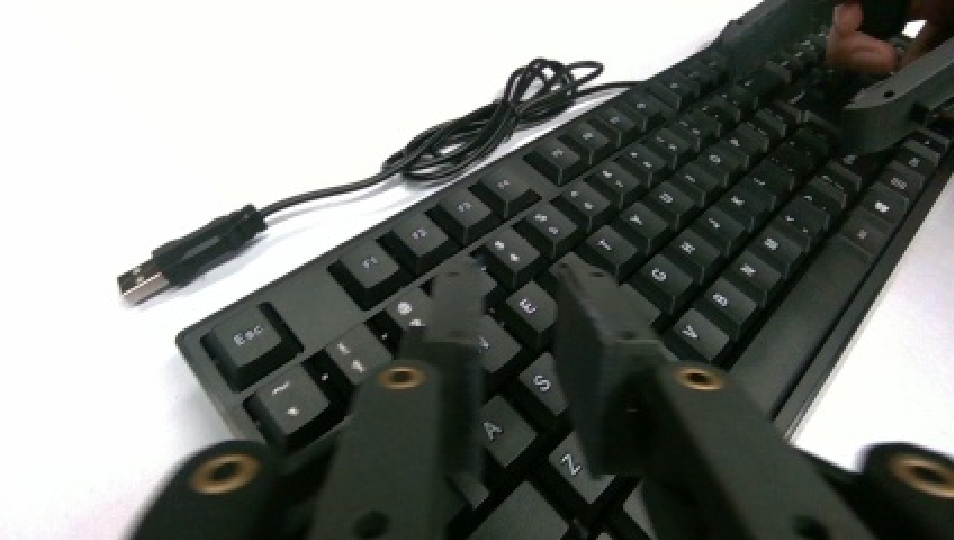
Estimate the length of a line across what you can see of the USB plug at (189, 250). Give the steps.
True size ≈ 1.2 cm
Edges: (183, 237), (200, 272)
Size in pixels = √((200 − 183)² + (272 − 237)²) = 39 px
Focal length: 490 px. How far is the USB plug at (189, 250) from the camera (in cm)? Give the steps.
Distance from the camera = focal length × true size / size in pixels = 490 × 1.2 / 39 = 15.1 cm
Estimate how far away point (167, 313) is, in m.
0.148
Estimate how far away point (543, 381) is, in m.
0.128
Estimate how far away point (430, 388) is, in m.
0.068
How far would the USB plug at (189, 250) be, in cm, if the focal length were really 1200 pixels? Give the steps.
Distance from the camera = focal length × true size / size in pixels = 1200 × 1.2 / 39 = 36.9 cm
